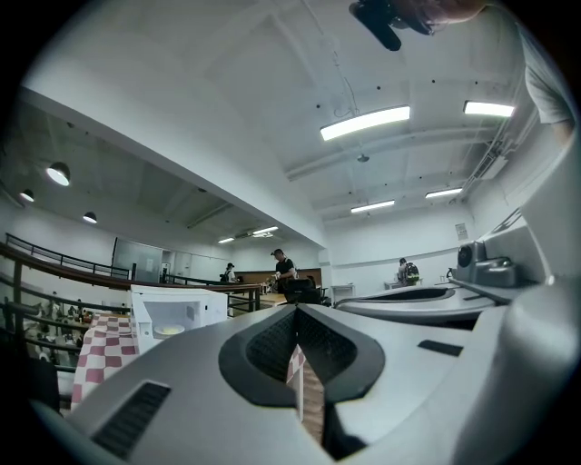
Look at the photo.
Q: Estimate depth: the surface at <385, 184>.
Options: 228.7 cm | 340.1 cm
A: 340.1 cm
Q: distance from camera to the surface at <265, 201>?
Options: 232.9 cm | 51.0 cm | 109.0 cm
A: 232.9 cm
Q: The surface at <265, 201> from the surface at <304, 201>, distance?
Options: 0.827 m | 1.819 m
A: 1.819 m
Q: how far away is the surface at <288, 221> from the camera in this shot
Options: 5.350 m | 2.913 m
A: 2.913 m
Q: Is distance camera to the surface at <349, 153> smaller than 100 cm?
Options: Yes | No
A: No
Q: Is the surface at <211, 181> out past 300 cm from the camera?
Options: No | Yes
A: No
